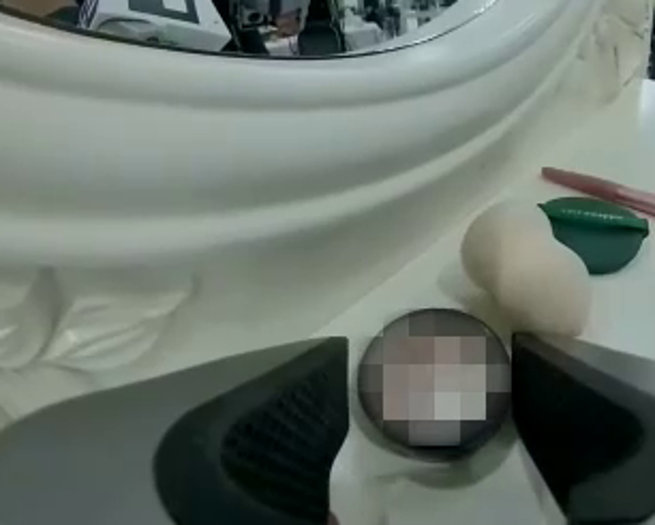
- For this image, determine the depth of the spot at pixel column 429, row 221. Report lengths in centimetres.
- About 14.5 centimetres from the camera.
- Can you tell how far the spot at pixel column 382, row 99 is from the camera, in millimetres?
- Estimated at 83 millimetres.
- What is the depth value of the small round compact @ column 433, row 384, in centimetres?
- I'd estimate 9.1 centimetres.
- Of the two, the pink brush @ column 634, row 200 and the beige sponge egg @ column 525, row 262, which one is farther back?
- The pink brush is more distant.
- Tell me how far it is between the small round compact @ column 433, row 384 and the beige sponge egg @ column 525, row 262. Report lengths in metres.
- Looks like 0.050 metres.
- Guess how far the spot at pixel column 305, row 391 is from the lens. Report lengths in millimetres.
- I'd estimate 80 millimetres.
